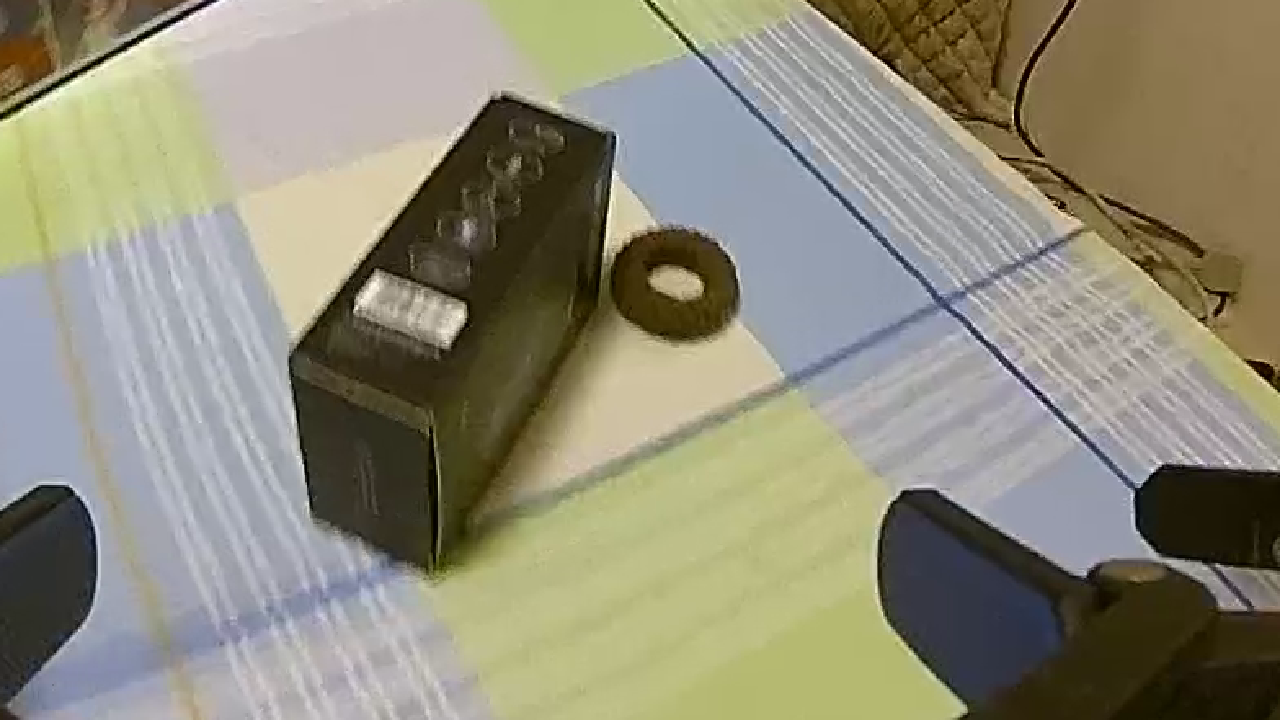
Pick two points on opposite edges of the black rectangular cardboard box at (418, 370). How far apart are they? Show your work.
Actual size ≈ 14.6 cm
Edge pixels: (328, 524), (568, 117)
Apparent size = √((568 − 328)² + (524 − 117)²) = 472 px
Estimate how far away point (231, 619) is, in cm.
33.7
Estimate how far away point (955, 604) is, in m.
0.111
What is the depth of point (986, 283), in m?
0.446
